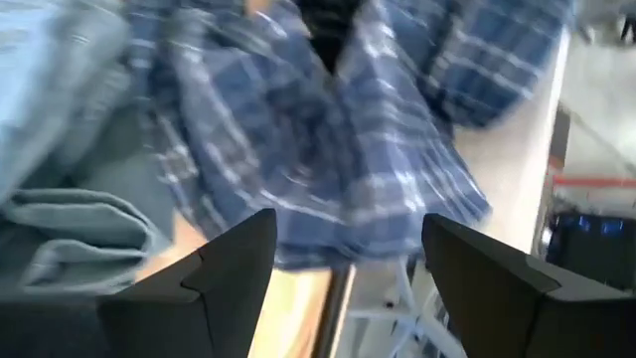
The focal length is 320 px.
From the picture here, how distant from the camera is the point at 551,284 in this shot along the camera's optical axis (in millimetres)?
61

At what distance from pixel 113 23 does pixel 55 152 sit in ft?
0.330

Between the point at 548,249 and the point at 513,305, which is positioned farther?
the point at 548,249

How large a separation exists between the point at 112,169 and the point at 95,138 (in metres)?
0.026

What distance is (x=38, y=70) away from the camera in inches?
7.73

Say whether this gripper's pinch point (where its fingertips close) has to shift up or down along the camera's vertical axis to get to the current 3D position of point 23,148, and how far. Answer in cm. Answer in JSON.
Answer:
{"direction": "up", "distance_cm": 3.8}

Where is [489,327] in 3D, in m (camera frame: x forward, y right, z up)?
(0.072, 0.039, -0.033)

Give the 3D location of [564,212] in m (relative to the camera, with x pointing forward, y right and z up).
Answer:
(2.647, 2.053, -0.260)

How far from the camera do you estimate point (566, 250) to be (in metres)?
2.533

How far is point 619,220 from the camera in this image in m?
2.416

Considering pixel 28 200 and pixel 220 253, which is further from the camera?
pixel 28 200

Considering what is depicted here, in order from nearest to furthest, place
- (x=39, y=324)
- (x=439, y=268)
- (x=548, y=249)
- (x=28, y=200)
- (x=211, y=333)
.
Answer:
(x=39, y=324)
(x=211, y=333)
(x=439, y=268)
(x=28, y=200)
(x=548, y=249)

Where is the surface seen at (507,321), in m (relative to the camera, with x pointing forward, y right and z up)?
(0.066, 0.040, -0.029)

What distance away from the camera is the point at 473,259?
7.7 cm

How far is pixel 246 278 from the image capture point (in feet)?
0.265

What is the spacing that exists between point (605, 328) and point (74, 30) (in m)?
0.289

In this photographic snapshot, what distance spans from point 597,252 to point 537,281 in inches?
124.58

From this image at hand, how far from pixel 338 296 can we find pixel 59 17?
442 millimetres

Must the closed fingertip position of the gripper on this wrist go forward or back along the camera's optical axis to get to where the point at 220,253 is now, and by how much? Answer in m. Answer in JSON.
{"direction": "back", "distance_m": 0.035}

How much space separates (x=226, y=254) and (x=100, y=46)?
22.9 centimetres

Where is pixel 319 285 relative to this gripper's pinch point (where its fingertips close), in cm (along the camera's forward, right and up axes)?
(37.0, -0.6, -13.7)

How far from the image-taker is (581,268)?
241.3cm

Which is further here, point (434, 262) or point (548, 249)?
point (548, 249)

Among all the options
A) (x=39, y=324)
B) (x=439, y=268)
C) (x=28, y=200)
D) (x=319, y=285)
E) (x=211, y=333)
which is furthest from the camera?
(x=319, y=285)

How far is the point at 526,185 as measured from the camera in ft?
1.079

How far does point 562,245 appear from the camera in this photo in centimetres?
256.3

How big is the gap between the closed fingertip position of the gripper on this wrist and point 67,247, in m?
0.196
